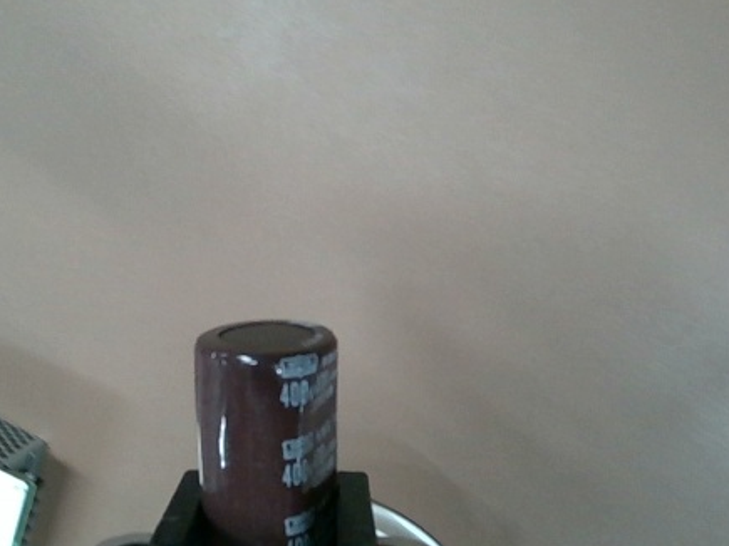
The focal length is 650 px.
**Question:** what is distance of the dark brown capacitor near (272, 454) to the camera
I need it in cm.
**Answer:** approx. 12.9 cm

**Question:** what is distance of the spot at (181, 496) to the camera
I need it in cm.
**Answer:** approx. 14.3 cm

**Question:** what is distance of the spot at (483, 49) to the camera
I need it in cm.
**Answer:** approx. 29.4 cm

**Question:** what is distance of the spot at (639, 91) to the camera
I need it in cm.
**Answer:** approx. 29.1 cm

**Question:** what is distance of the spot at (329, 521) to the camera
I need it in cm.
**Answer:** approx. 14.1 cm

